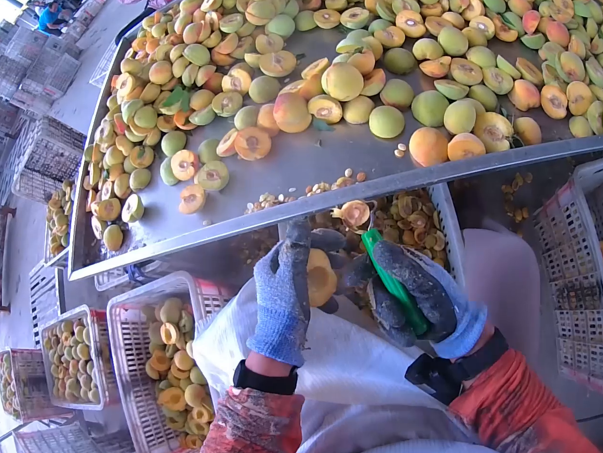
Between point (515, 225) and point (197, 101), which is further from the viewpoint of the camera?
point (515, 225)

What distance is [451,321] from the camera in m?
0.23

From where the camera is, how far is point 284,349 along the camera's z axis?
0.821 ft

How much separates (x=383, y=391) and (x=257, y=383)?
167 mm

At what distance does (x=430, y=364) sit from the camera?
265mm

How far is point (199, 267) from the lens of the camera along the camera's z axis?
90.5 cm

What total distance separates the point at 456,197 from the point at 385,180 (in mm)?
471

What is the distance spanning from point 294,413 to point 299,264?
0.17m

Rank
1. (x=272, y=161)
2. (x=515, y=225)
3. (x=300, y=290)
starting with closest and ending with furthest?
(x=300, y=290)
(x=272, y=161)
(x=515, y=225)

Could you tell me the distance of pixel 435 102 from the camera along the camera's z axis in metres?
0.41

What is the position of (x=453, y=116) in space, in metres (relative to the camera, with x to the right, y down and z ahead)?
(0.233, -0.169, 0.377)

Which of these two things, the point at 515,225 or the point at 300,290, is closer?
the point at 300,290

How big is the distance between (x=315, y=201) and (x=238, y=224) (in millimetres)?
129

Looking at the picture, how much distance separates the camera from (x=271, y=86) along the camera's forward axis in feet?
1.80

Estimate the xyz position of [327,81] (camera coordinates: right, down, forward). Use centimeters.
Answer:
(4.5, -23.3, 42.7)

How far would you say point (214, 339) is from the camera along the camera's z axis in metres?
0.42

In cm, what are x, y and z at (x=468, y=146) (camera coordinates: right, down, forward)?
(24.4, -12.0, 36.4)

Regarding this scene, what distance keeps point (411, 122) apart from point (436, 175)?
0.13 metres

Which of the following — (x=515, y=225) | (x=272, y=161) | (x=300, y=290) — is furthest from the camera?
(x=515, y=225)

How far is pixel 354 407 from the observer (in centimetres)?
35.8

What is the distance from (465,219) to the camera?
71.1 cm

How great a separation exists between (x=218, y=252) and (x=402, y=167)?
0.67 m
